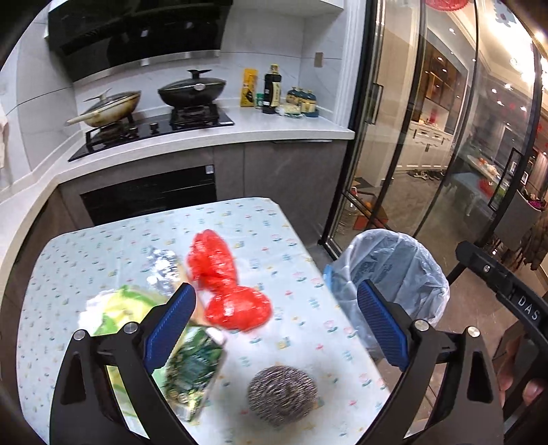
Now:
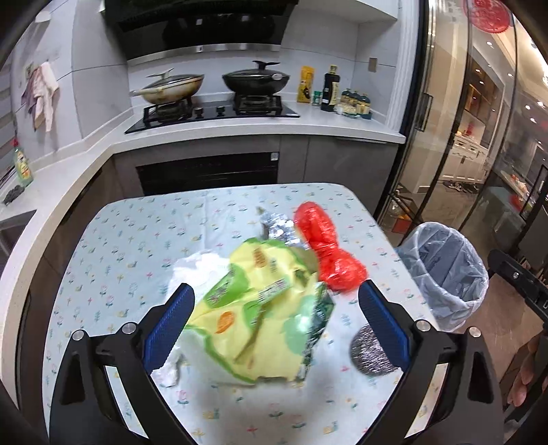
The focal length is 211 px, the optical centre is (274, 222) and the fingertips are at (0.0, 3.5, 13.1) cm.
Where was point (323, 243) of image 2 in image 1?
[216, 278]
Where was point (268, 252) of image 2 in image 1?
[125, 304]
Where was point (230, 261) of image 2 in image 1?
[105, 309]
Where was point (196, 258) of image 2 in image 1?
[97, 300]
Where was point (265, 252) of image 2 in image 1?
[125, 304]
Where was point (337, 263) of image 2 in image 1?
[226, 303]
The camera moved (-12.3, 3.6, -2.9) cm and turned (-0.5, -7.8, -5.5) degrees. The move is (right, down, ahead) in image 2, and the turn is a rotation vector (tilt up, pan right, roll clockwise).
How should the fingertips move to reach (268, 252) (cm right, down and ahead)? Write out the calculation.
Same point in image 1: (125, 304)
Lens distortion: too large to triangulate
Estimated depth ≈ 20.5 cm
Right of the camera = (x - centre x) · depth / focal length = (268 - 274) · 20.5 / 211 = -0.6 cm
Down from the camera = (y - centre y) · depth / focal length = (252 - 222) · 20.5 / 211 = 2.9 cm
From the fingertips = (right, down, depth) - fingertips = (-0.6, 2.9, 20.5) - (0.0, 3.5, 13.1) = (-0.6, -0.6, 7.4) cm
Between the fingers? no
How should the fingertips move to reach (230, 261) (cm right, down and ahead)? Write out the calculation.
Same point in image 1: (105, 309)
Lens distortion: too large to triangulate
Estimated depth ≈ 21.0 cm
Right of the camera ≈ -4.5 cm
Down from the camera ≈ 4.0 cm
From the fingertips = (right, down, depth) - fingertips = (-4.5, 4.0, 21.0) - (0.0, 3.5, 13.1) = (-4.5, 0.5, 7.9) cm
Between the fingers? no
